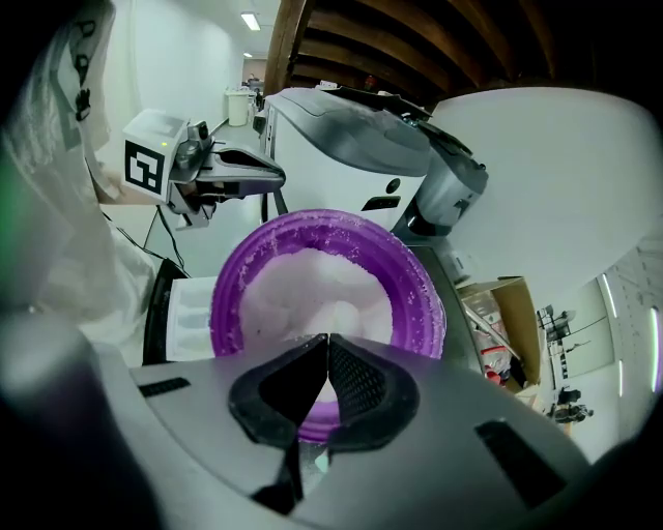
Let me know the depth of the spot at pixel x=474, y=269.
745 mm

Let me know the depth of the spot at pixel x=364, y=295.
167 mm

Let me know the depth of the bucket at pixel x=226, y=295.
91 mm

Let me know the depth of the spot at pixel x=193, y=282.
251 mm

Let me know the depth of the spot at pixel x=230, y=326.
90 mm

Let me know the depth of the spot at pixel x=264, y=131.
445 mm

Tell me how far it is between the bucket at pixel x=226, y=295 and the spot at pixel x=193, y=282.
261 mm

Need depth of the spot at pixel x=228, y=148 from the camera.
157 mm

